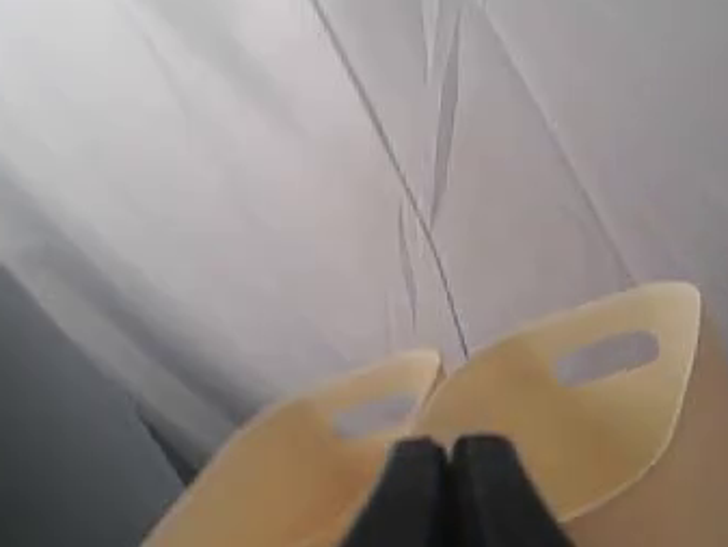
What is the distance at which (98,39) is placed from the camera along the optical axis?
97.2 centimetres

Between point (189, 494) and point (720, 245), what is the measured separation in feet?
1.46

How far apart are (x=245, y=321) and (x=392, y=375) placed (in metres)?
0.31

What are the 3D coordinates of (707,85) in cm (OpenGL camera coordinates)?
(25.6, 14.0, -77.4)

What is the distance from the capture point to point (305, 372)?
106.5 centimetres

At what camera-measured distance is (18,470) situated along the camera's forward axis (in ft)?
4.84

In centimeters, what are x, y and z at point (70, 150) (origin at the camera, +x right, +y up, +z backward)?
(-28.0, 11.9, -104.8)

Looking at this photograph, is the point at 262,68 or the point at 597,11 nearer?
the point at 597,11

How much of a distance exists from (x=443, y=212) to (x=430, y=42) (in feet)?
0.49

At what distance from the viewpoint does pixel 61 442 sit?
1.42 metres

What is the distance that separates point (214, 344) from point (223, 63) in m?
0.31

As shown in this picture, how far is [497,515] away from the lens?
0.10 meters

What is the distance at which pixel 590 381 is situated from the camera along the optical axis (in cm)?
70.8

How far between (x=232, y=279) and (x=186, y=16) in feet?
0.84

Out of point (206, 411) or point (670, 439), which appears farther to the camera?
point (206, 411)

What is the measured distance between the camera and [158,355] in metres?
1.19

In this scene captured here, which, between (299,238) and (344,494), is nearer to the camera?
(344,494)

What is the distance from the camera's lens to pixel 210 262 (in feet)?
3.41

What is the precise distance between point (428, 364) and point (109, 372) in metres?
0.62

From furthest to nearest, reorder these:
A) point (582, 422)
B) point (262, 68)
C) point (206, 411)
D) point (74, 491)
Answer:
point (74, 491) > point (206, 411) > point (262, 68) > point (582, 422)

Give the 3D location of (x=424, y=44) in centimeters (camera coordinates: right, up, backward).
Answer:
(4.8, 18.3, -84.3)

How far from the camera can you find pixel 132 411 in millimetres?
1332

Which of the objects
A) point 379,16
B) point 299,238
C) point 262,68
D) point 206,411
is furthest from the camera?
point 206,411
